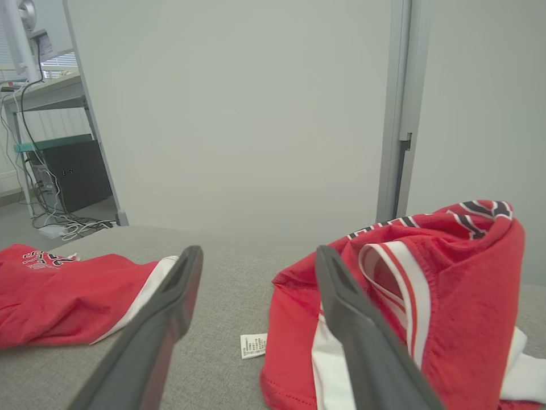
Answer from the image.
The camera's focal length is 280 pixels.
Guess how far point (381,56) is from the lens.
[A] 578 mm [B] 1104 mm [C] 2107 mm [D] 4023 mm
[A] 578 mm
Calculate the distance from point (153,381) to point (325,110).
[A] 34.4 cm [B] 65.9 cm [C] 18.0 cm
[B] 65.9 cm
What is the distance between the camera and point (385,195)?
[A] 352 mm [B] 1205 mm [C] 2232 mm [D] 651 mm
[D] 651 mm
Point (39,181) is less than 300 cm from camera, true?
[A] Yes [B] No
[A] Yes
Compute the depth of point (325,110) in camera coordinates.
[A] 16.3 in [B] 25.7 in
[B] 25.7 in
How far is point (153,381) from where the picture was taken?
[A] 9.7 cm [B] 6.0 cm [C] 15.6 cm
[B] 6.0 cm
